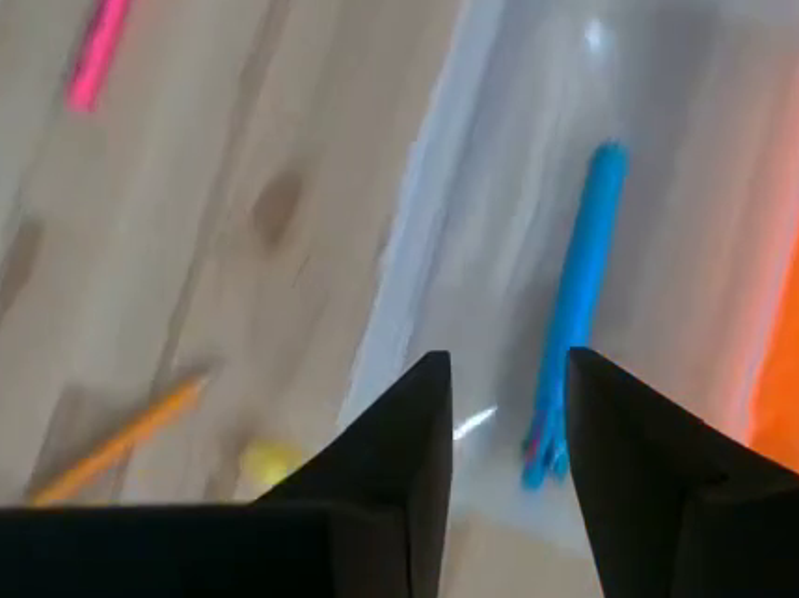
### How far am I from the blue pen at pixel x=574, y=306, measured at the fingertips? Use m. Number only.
0.121

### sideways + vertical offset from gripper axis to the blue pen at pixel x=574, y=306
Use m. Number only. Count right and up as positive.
0.036, -0.037

